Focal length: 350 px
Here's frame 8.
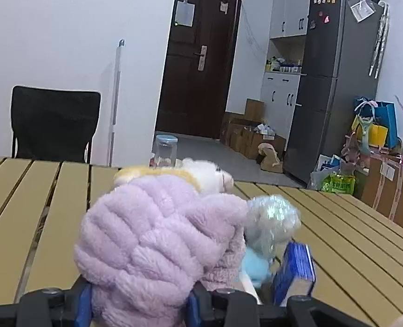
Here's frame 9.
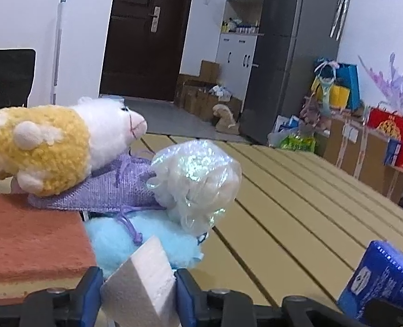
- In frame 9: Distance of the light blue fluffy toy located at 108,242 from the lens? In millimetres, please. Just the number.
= 212
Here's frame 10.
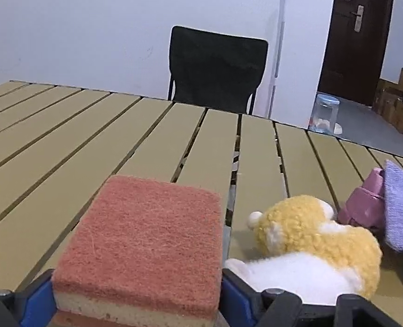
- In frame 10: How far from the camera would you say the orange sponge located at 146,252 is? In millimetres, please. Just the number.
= 133
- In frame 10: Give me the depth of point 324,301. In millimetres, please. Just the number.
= 164
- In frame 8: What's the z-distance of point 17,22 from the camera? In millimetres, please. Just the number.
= 1527
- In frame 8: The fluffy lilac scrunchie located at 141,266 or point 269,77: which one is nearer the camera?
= fluffy lilac scrunchie located at 141,266
